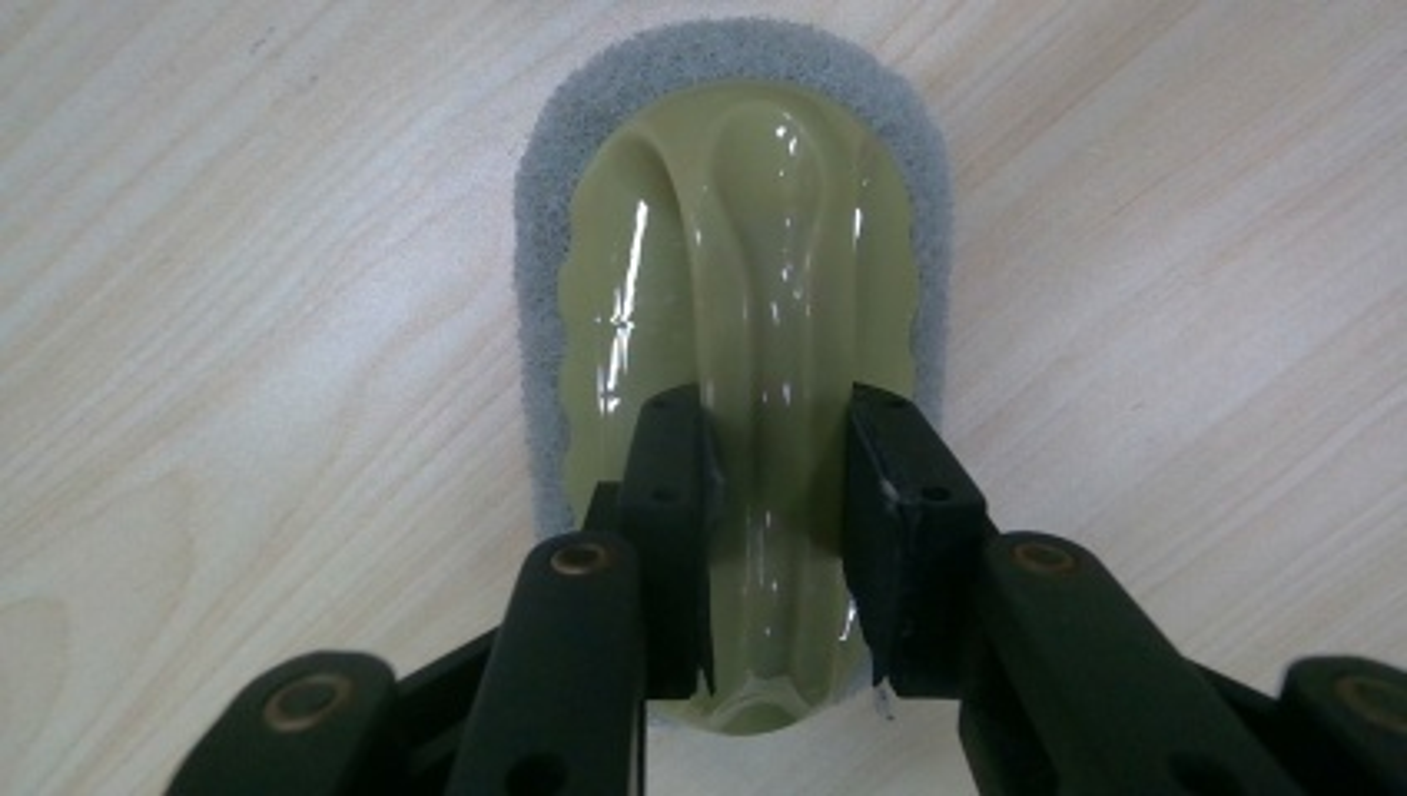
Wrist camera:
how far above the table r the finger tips About 4.8 cm.
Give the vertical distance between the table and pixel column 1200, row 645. About 0.0 cm.
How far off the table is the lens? About 15.6 cm.
